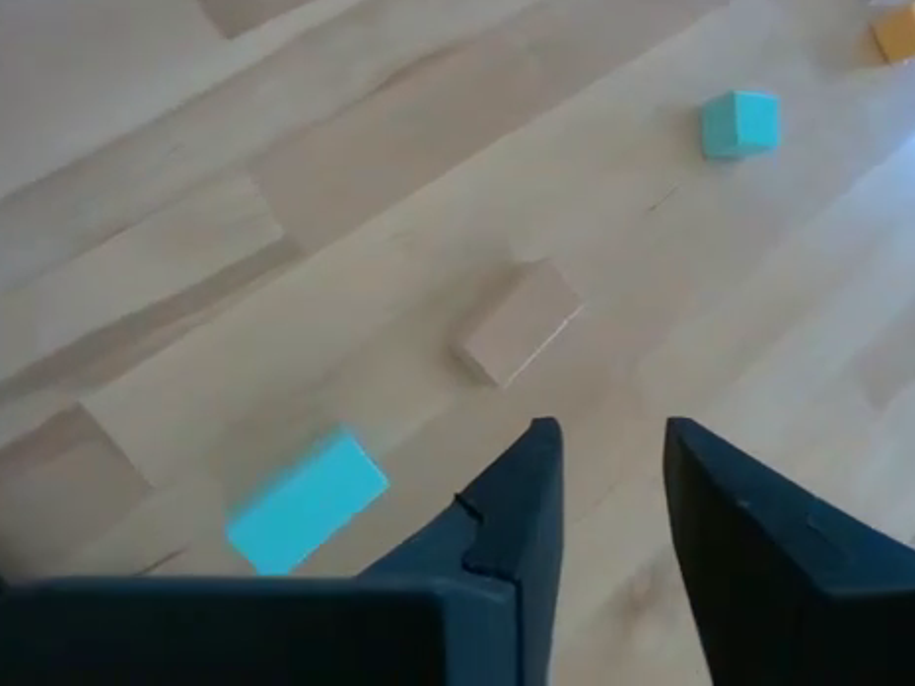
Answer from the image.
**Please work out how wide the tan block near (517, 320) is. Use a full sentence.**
The breadth of the tan block near (517, 320) is about 3.9 centimetres.

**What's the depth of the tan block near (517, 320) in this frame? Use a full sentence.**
The distance from the camera to the tan block near (517, 320) is 32.5 centimetres.

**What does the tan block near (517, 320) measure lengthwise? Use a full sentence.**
The length of the tan block near (517, 320) is about 7.1 centimetres.

